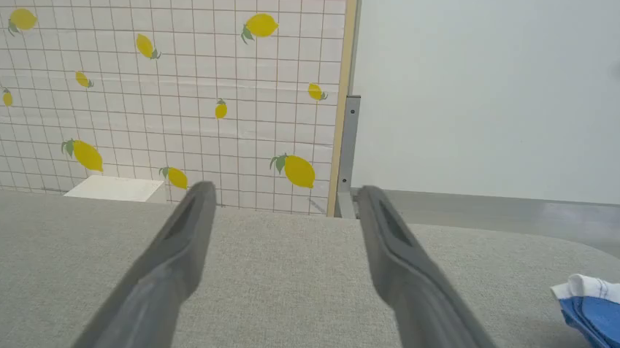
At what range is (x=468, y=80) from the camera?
3.192 ft

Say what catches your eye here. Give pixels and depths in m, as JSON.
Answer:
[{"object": "plain white wall", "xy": [537, 45], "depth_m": 0.931}]

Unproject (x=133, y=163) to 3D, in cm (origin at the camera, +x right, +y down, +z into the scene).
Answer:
(-48.4, -2.7, 94.6)

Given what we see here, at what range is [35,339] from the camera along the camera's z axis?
24.0cm

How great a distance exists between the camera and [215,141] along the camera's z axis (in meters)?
0.908

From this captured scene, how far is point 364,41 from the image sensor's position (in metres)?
0.934

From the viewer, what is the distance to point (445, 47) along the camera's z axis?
93.8 centimetres

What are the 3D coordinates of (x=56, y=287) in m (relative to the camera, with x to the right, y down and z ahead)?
(-0.215, 0.097, 0.288)

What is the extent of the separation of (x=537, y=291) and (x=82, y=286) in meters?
0.403

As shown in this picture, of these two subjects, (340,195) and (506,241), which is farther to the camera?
(340,195)

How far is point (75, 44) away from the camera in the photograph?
2.666 ft

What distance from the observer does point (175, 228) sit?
8.8cm

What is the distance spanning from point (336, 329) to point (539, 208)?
3.518 feet

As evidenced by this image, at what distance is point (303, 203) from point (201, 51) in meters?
0.462

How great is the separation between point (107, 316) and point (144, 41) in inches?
35.23

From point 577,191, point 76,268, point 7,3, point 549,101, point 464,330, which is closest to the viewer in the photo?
point 464,330

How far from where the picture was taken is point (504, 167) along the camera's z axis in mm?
1075

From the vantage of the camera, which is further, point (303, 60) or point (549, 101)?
point (549, 101)
